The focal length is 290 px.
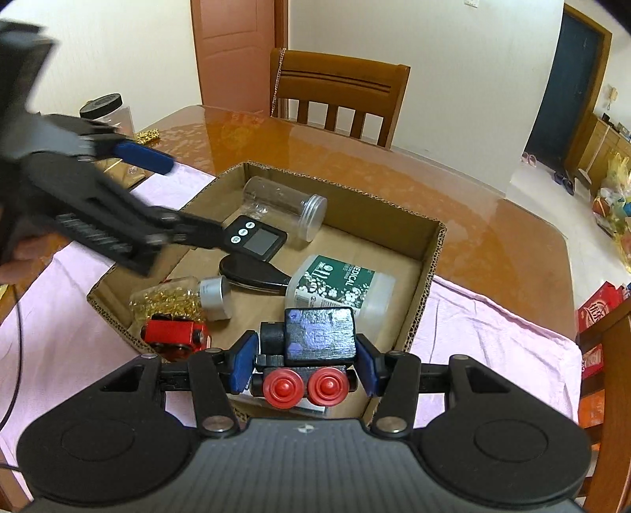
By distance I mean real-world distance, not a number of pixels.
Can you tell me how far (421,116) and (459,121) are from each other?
258mm

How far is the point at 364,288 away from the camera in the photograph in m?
0.23

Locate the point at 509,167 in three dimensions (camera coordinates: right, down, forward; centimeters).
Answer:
(136.2, -68.6, 152.0)

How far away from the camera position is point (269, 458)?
4.6 cm

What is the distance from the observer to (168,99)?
1174mm

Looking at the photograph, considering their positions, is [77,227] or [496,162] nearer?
[77,227]

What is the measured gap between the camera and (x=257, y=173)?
0.34m

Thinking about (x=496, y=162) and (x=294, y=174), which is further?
(x=496, y=162)

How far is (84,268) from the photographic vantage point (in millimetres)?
319

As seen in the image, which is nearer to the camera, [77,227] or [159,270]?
[77,227]

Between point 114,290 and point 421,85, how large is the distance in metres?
1.97

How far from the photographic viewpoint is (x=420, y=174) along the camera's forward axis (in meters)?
0.46

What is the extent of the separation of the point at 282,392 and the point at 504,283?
0.34 meters

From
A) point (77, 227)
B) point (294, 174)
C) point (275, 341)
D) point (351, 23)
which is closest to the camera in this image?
point (77, 227)

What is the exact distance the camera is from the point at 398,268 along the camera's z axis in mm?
313

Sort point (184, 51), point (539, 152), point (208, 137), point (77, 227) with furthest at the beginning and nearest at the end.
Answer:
1. point (539, 152)
2. point (184, 51)
3. point (208, 137)
4. point (77, 227)

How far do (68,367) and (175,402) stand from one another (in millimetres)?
147

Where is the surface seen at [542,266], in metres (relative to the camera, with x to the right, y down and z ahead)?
(0.360, -0.007, 0.337)

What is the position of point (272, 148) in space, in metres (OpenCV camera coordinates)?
(-0.059, -0.221, 0.498)

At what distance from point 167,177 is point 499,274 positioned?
530mm

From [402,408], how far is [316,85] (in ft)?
2.69

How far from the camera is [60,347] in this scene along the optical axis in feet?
0.81

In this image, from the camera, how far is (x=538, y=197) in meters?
1.81
